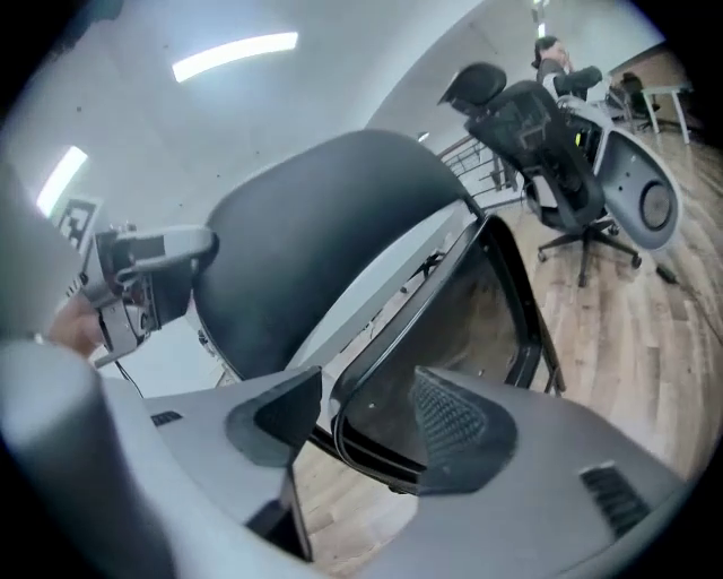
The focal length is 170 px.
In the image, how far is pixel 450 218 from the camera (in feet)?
0.975

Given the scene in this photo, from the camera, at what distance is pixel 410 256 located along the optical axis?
10.33 inches

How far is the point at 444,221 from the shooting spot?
0.289 m

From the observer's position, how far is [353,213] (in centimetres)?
22.0

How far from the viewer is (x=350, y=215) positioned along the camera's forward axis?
220mm
